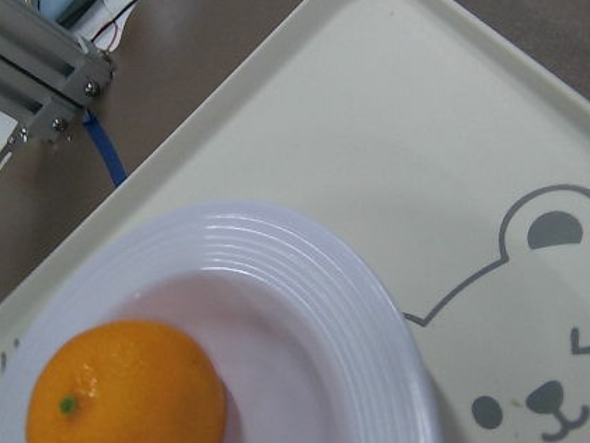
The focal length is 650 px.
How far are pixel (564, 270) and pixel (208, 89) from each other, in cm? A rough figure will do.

22 cm

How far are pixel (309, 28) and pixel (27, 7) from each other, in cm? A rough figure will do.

17 cm

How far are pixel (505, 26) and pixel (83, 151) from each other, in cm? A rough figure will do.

26 cm

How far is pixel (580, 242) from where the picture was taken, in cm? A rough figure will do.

21 cm

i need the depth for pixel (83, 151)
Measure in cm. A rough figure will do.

41 cm

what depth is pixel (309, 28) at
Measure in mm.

324 mm

